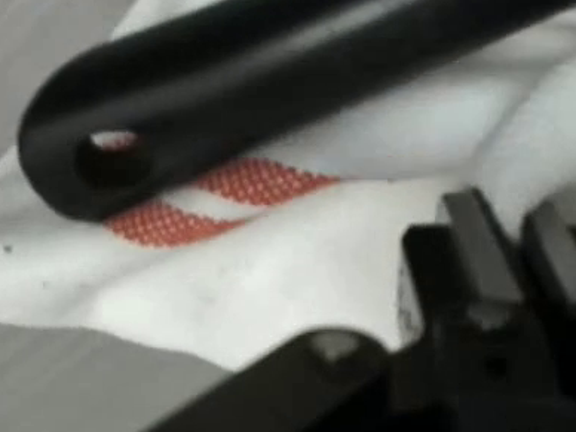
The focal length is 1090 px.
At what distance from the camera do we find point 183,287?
0.226 meters

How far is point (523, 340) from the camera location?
0.414 ft

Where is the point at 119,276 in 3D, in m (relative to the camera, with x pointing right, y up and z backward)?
(-0.035, -0.013, -0.230)

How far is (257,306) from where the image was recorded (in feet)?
0.726

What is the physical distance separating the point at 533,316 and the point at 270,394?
3.7 cm

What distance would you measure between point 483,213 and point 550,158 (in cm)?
2.2

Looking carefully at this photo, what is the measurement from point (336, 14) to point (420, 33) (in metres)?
0.015

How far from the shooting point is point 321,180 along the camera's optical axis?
21.3cm

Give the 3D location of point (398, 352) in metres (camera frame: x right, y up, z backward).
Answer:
(0.013, -0.016, -0.131)

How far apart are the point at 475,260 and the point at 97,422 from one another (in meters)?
0.285

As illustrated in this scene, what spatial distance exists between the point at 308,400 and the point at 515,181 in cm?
7.7

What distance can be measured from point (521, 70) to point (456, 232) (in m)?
0.054

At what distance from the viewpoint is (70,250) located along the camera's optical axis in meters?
0.228

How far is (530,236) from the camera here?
156 mm

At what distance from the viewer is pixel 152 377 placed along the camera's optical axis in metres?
0.386

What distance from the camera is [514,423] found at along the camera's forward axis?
102 millimetres

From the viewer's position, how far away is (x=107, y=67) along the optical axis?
0.630 feet

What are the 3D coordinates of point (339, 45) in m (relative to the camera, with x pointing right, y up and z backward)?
(0.009, 0.029, -0.183)
